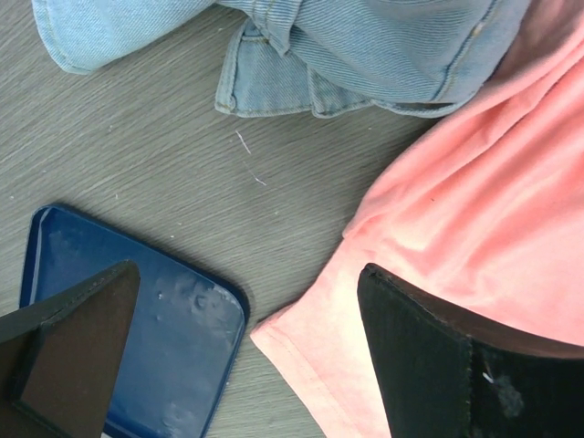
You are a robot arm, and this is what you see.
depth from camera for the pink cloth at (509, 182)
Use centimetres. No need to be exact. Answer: Depth: 21 cm.
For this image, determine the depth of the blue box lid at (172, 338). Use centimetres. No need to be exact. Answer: It's 29 cm away.
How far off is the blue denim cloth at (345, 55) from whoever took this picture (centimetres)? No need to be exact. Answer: I'd estimate 16 cm.
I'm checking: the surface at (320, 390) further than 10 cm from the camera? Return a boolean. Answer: true
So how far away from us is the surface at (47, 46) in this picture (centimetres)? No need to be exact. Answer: Depth: 21 cm.
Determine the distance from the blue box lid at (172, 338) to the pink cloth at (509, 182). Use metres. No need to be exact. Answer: Around 0.24 m, point to point.
